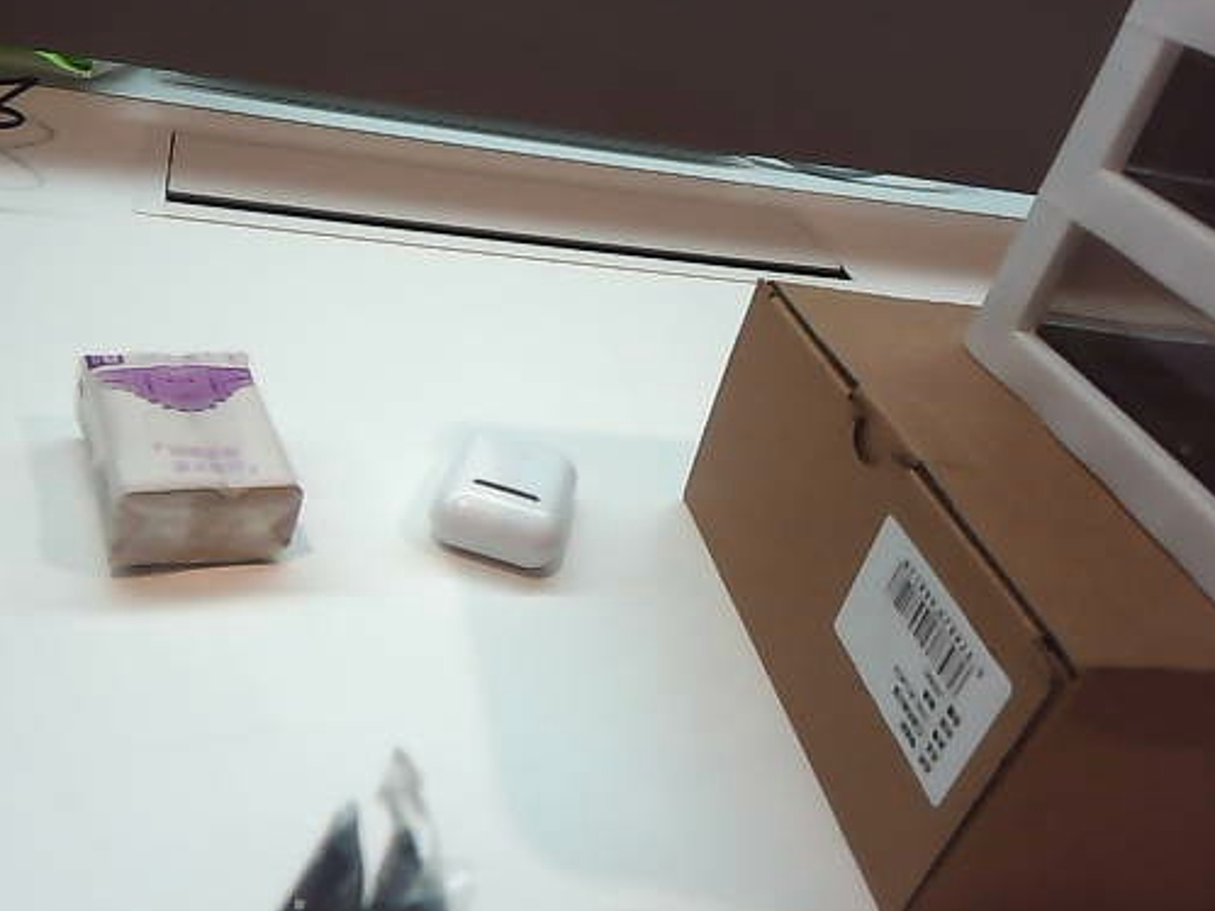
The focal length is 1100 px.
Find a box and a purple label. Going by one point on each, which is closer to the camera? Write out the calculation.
Box: pixel (950, 644), depth ~ 25.2 cm
Purple label: pixel (178, 388), depth ~ 34.4 cm
Comparison: 25.2 < 34.4
Answer: box
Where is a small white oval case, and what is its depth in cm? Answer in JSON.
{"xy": [505, 502], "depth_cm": 34.1}
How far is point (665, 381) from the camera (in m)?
0.479
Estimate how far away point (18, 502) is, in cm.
33.1
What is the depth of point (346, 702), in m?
0.293
